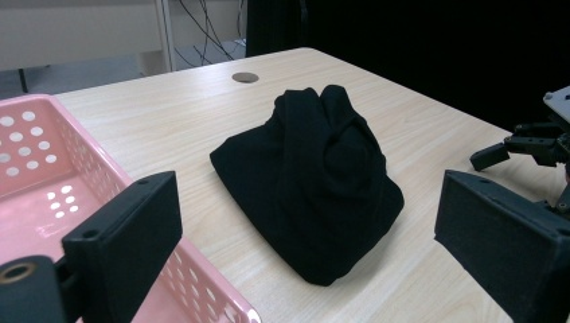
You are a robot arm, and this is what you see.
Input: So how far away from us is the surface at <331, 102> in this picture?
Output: 261 mm
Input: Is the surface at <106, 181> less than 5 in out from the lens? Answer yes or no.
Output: no
